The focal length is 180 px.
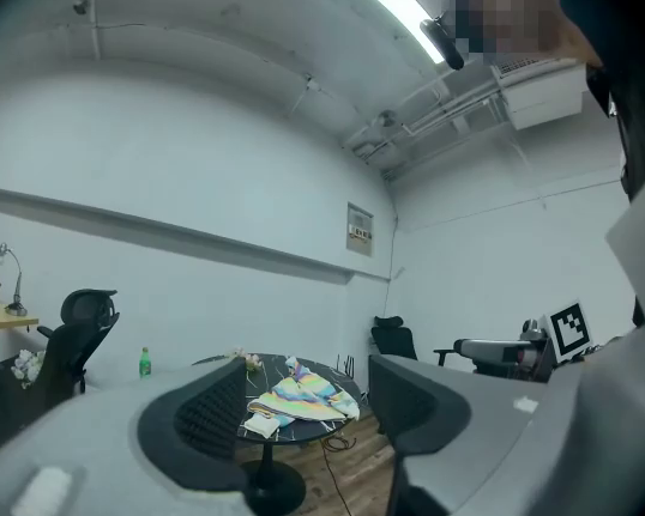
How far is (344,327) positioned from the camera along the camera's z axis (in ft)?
6.126

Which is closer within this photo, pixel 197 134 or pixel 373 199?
pixel 197 134

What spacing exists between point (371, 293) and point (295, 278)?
971mm

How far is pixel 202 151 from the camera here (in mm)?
1111

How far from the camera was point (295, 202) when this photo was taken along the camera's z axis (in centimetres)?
156.6

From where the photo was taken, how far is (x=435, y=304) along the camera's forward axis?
1.833m

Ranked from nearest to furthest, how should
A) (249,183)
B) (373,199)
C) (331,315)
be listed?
(249,183) → (331,315) → (373,199)

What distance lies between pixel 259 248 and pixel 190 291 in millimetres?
616

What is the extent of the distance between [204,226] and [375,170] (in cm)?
240.2

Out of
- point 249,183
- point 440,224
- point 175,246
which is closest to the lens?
point 175,246

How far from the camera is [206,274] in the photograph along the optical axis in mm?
1160

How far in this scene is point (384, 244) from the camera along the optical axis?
2315mm

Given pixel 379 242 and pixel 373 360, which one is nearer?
pixel 373 360

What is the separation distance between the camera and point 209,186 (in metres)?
1.126

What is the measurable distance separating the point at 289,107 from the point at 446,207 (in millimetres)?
2134

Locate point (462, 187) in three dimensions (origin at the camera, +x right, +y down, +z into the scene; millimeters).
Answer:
(1696, -868, 1874)

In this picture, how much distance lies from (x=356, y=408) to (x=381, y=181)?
2762 mm

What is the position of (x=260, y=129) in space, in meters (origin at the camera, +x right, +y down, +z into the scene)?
(-0.550, -1.211, 1.453)

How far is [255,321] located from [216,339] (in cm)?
33.4

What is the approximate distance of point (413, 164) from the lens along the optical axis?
2378 millimetres

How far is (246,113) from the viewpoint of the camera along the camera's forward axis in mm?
1382

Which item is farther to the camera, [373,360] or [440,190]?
[440,190]

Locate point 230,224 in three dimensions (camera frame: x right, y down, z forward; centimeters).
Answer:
(-64.8, -24.7, 119.1)
